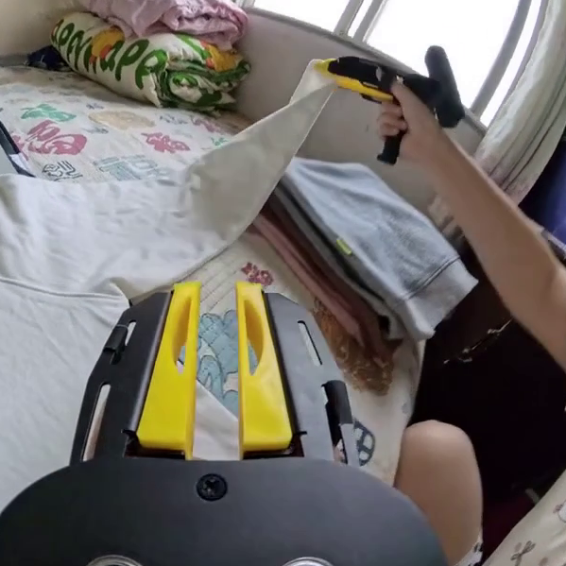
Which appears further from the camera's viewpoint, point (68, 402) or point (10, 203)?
point (10, 203)

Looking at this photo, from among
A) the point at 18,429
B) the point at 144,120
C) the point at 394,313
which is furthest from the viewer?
the point at 144,120

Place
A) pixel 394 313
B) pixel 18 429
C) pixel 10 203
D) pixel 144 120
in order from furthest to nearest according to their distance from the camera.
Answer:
1. pixel 144 120
2. pixel 394 313
3. pixel 10 203
4. pixel 18 429

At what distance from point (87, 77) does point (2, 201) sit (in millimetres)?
1738

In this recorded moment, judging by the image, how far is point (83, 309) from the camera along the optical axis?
27.9 centimetres

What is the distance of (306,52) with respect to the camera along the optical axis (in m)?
1.41

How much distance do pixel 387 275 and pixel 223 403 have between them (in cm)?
44.0

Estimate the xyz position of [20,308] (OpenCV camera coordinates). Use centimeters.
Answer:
(-32.8, 3.5, 22.4)

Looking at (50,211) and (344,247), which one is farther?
(344,247)

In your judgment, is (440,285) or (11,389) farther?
(440,285)

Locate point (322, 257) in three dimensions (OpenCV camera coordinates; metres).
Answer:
(0.094, -0.059, 0.625)

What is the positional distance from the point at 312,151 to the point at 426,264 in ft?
4.58

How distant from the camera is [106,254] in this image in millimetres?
366

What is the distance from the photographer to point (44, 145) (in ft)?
1.61

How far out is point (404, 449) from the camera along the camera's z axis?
500 mm

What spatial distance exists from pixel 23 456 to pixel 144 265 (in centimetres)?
33.6

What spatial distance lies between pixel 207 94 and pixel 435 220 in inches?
62.44

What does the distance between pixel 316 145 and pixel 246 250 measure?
1437 mm

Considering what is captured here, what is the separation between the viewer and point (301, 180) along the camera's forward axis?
2.202ft

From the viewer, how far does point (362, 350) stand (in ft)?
1.96

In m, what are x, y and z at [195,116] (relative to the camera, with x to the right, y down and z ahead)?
(-0.482, -1.008, 1.347)

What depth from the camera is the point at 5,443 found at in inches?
5.36

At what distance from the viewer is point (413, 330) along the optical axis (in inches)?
21.68
